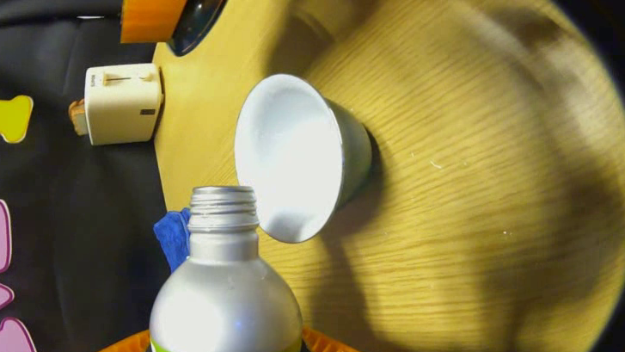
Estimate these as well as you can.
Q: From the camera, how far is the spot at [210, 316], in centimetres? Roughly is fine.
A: Roughly 8 centimetres from the viewpoint.
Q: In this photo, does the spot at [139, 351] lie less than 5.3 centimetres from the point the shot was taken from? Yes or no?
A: No
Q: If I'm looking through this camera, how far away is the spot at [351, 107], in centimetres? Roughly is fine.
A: Roughly 15 centimetres from the viewpoint.
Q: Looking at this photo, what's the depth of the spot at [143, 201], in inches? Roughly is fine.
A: Depth: 19 inches.
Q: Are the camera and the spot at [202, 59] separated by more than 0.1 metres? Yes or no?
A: Yes
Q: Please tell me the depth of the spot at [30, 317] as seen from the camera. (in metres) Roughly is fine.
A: Approximately 0.20 metres.
